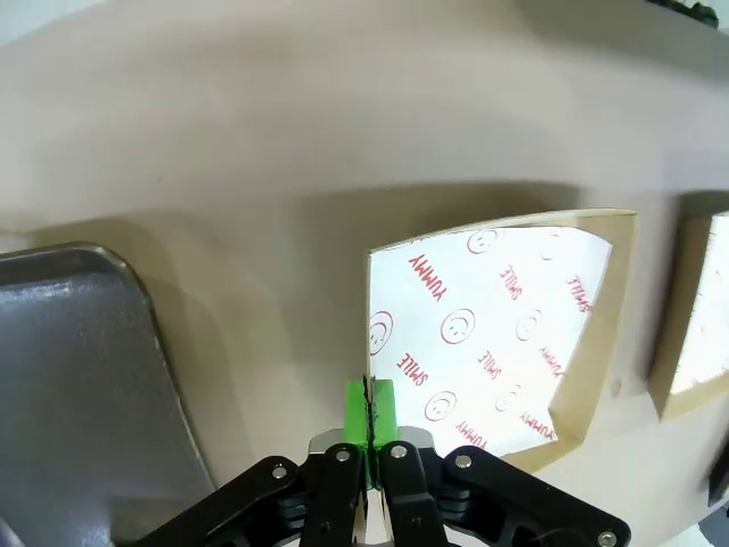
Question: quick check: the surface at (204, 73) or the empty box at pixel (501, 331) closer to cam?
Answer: the surface at (204, 73)

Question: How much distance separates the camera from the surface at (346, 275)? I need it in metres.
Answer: about 0.19 m

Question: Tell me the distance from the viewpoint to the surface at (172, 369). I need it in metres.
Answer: about 0.19 m

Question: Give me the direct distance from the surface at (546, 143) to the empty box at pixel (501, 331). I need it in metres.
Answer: about 0.09 m

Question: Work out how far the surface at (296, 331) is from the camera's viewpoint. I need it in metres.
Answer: about 0.19 m

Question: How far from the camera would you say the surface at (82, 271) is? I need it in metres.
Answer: about 0.16 m

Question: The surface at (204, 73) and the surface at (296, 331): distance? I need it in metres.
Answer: about 0.12 m

